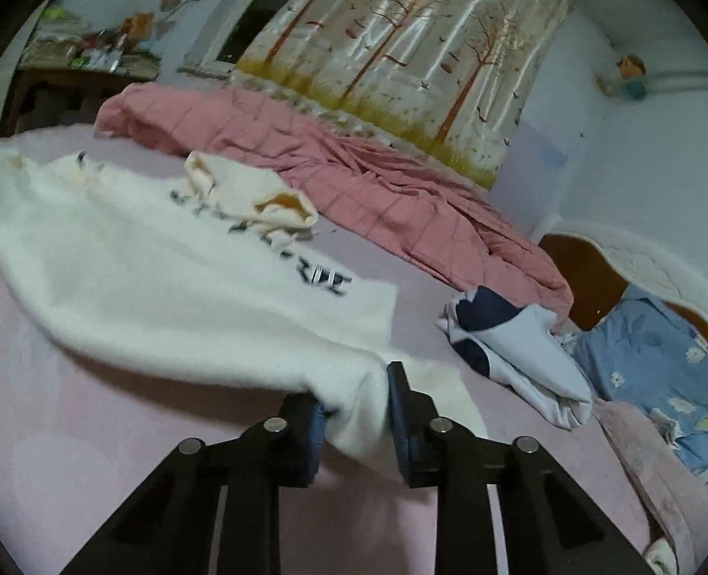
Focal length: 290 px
Query: is the point at (595, 231) behind the point at (282, 426) depth-wise
Format: JSON
Result: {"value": true}
Query: is the point at (452, 328) behind the point at (158, 141) depth-wise
Format: JSON
Result: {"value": false}
Query: is the point at (322, 532) behind the point at (541, 161) depth-wise
Format: JSON
Result: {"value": false}
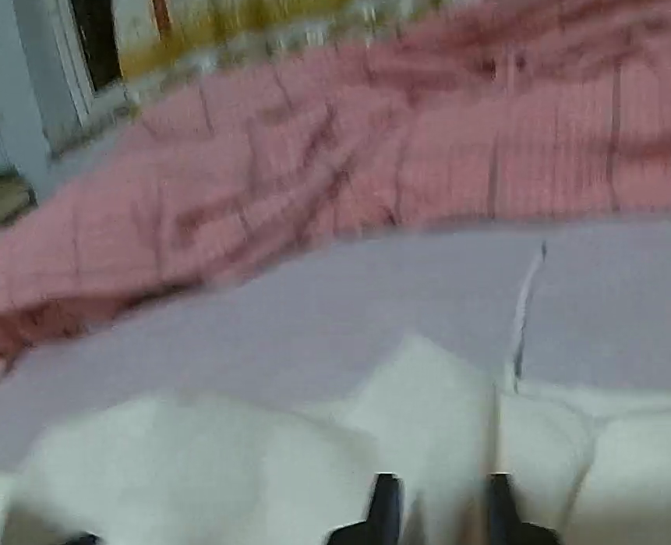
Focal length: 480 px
Query: is the point at (638, 158) behind the point at (128, 66) depth-wise
Format: JSON
Result: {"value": false}
Query: is the point at (223, 155) behind the point at (471, 238) depth-wise
Format: JSON
Result: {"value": true}
